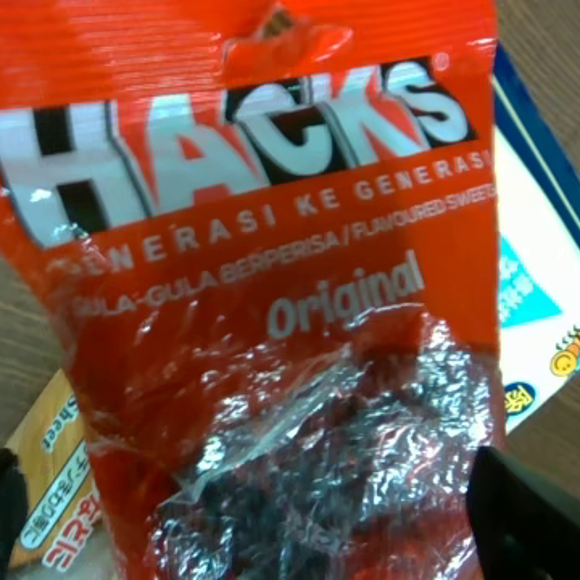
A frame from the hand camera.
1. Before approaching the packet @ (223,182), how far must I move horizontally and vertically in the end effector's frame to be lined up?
Shift 0.2 centimeters left and 5.2 centimeters up.
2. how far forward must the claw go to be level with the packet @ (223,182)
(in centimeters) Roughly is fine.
Approx. 1 centimeter.
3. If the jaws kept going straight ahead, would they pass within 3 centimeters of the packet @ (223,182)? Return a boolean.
false
